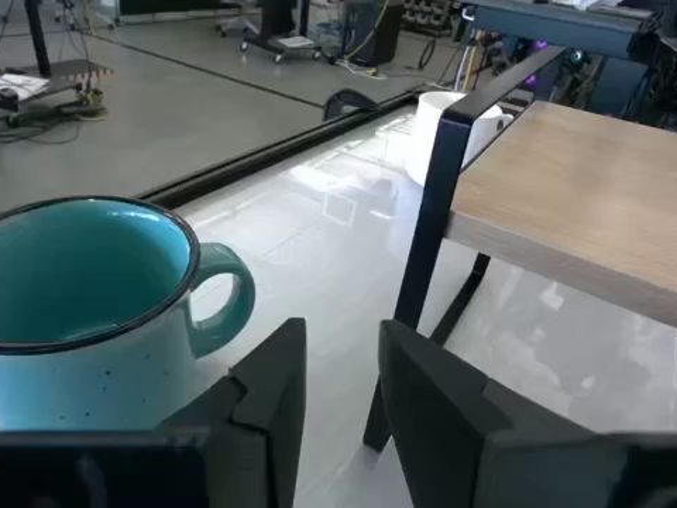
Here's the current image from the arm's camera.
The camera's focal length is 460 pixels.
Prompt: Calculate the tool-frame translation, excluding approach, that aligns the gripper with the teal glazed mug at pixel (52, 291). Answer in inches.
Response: left by 5.6, down by 1.7

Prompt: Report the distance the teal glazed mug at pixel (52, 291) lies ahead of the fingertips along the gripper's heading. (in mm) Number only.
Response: 123

